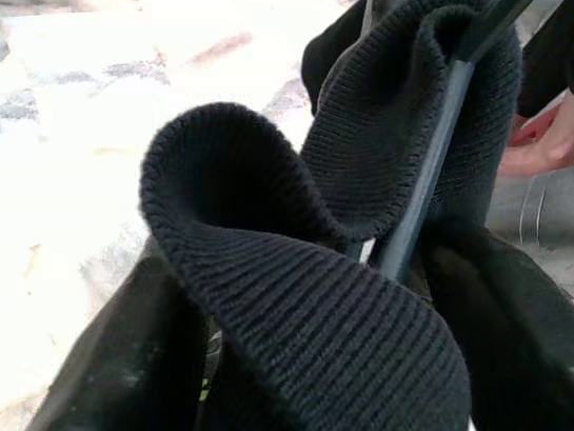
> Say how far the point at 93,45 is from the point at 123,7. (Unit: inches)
Around 5.4 inches.
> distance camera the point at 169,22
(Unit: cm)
Around 104.1 centimeters.
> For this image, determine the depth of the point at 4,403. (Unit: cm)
Around 69.5 centimeters.
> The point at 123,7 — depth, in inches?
Around 40.7 inches.
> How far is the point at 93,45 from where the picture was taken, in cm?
Around 97.9 centimeters.
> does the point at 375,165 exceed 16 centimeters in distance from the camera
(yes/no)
No.
